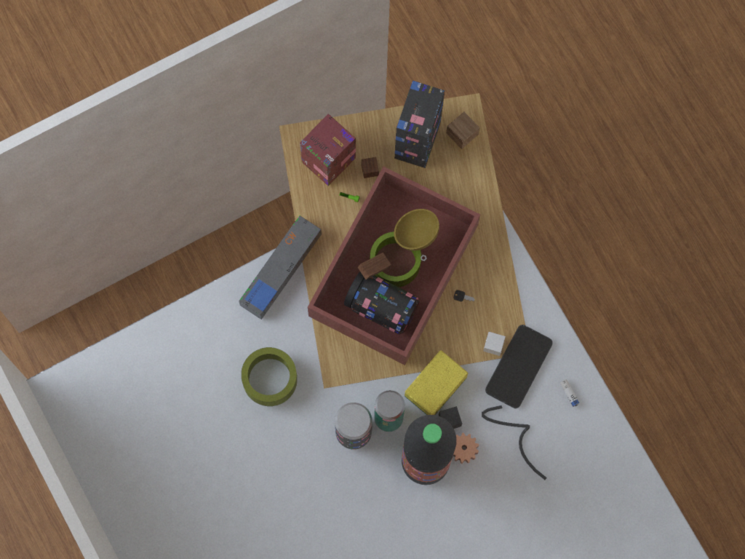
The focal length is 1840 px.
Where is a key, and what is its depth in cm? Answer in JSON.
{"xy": [462, 296], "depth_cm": 341.1}
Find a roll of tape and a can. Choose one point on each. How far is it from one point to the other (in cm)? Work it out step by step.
Roll of tape: pixel (260, 357), depth ≈ 335.4 cm
Can: pixel (353, 426), depth ≈ 323.3 cm
Offset across the image ≈ 20.7 cm
Depth offset = 335.4 - 323.3 = 12.1 cm
Straight-line distance = sqrt(offset across the image^2 + depth offset^2) = sqrt(20.7^2 + 12.1^2) = 24.0 cm
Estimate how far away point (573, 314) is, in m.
4.251
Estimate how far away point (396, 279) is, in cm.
336.9
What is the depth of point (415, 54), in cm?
440.3
